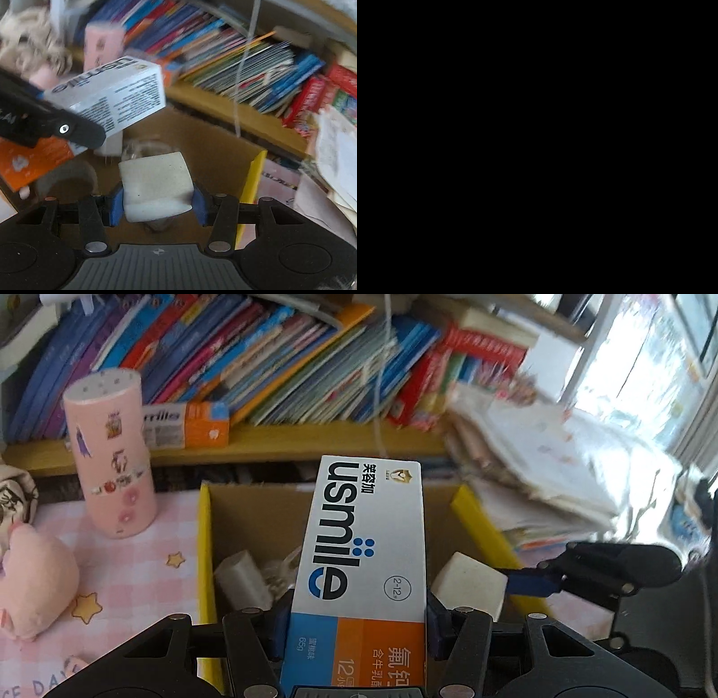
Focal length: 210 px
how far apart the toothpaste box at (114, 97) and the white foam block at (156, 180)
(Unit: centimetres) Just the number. 6.5
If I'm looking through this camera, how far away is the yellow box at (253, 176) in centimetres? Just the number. 21.1
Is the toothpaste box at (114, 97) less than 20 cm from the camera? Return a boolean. True
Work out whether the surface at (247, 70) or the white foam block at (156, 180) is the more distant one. surface at (247, 70)
